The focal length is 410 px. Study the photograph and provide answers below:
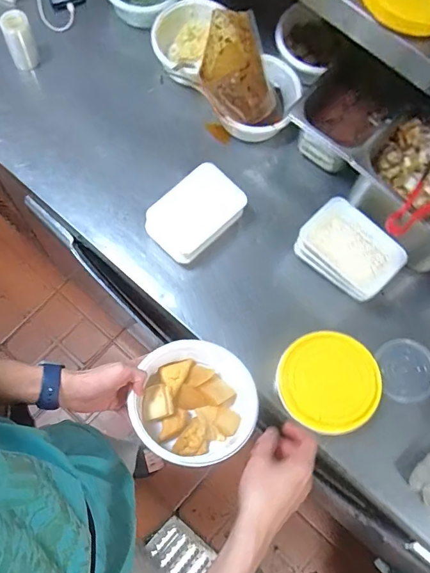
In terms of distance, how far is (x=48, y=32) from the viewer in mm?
1033

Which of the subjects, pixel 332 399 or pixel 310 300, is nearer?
pixel 332 399

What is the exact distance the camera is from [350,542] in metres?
1.311

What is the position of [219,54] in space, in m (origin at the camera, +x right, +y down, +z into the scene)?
(0.000, -0.413, 0.898)

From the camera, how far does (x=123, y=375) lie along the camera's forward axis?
1.640 ft

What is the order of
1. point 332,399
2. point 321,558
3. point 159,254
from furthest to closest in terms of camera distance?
point 321,558, point 159,254, point 332,399

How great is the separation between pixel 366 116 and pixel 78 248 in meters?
0.638

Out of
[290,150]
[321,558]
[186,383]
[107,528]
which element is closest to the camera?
[107,528]

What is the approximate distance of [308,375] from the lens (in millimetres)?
695

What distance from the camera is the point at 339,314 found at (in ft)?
2.743

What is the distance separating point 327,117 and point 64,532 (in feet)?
3.001

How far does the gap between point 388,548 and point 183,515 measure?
2.208 ft

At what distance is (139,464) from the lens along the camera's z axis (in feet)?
4.010

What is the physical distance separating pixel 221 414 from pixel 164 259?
359 mm

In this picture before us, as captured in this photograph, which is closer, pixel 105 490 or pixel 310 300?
pixel 105 490

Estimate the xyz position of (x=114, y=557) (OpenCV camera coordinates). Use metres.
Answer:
(-0.123, 0.334, 0.437)

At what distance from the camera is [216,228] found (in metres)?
0.794

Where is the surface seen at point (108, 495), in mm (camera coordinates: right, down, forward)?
(-140, 279, 485)

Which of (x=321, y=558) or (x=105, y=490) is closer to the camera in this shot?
(x=105, y=490)

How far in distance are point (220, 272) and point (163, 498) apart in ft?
4.109

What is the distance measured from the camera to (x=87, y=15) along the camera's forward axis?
1055mm

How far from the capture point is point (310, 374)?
69.4 centimetres

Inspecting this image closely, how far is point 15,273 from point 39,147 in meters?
0.816
